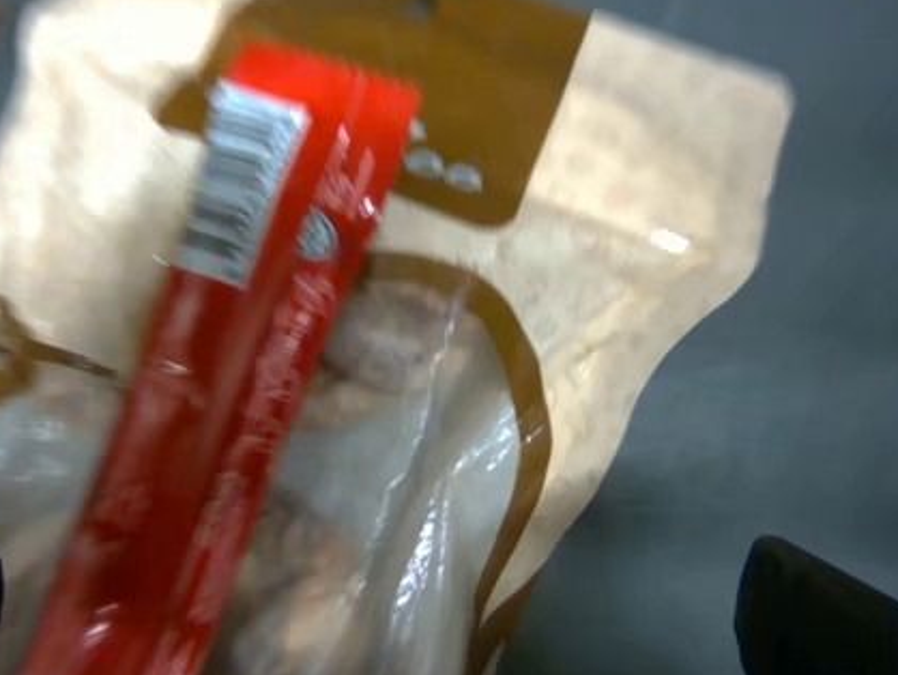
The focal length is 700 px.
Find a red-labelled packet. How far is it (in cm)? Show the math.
Position in the image: (312, 119)
Edge pixels: (138, 373), (289, 424)
Size in the image = √((289 - 138)² + (424 - 373)²) = 159 px
Physical size ≈ 2.6 cm
Depth = focal length · physical size / size in the image = 700 · 2.6 / 159 = 11.4 cm
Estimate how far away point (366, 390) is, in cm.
12.0
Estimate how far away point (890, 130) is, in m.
0.136
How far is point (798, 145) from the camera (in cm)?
13.8
